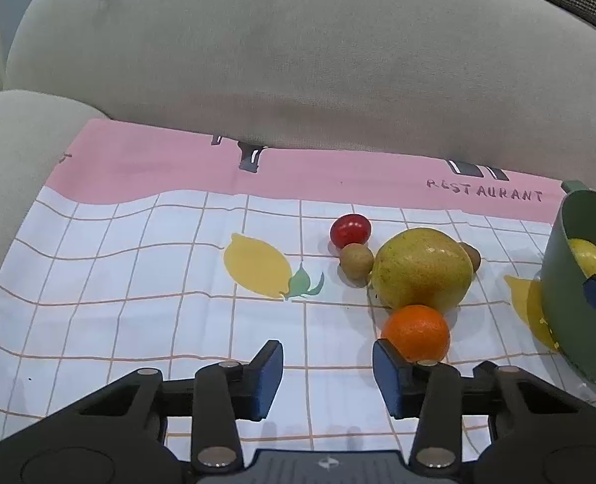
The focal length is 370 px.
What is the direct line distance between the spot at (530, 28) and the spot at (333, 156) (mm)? about 349 millimeters
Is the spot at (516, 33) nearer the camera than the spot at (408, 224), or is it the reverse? the spot at (408, 224)
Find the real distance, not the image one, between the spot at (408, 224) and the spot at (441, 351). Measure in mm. about 151 millimeters
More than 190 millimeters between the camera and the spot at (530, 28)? yes
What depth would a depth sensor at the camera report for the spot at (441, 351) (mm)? about 210 millimeters
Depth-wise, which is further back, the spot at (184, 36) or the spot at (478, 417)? the spot at (184, 36)
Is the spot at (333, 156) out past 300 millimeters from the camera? yes
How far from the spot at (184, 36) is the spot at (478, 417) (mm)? about 489 millimeters
